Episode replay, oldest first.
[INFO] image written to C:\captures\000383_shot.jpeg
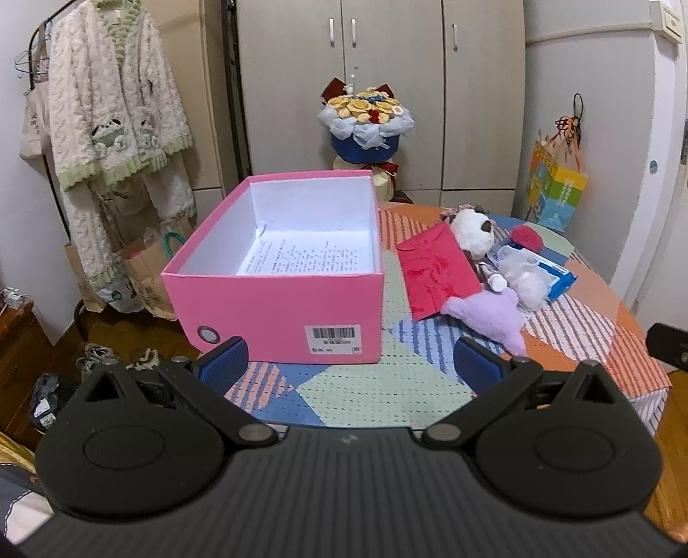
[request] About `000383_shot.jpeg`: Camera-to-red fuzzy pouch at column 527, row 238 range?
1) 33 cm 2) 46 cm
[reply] 2) 46 cm
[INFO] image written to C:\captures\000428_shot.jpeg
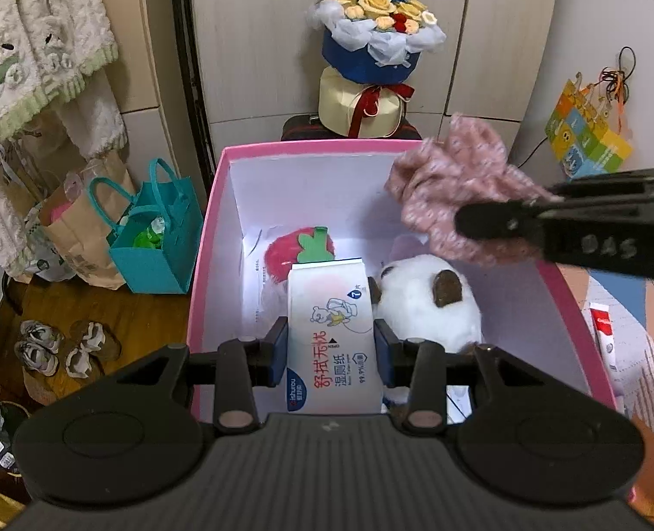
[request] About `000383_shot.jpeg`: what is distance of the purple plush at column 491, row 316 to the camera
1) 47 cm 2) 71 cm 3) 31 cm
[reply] 3) 31 cm
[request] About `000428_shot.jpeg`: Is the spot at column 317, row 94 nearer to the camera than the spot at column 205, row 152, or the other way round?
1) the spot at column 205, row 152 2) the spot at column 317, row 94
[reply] 1) the spot at column 205, row 152
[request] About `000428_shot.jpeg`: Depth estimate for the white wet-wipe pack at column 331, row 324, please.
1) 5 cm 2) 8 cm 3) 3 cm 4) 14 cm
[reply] 4) 14 cm
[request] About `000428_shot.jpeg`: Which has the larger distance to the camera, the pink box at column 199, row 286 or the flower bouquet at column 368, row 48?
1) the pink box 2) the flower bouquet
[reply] 2) the flower bouquet
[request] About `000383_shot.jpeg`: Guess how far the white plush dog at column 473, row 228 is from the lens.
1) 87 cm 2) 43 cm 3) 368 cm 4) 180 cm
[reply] 2) 43 cm
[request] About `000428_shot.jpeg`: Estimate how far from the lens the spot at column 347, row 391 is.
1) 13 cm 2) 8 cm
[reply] 1) 13 cm
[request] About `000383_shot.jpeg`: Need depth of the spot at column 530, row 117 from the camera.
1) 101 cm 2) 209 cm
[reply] 1) 101 cm
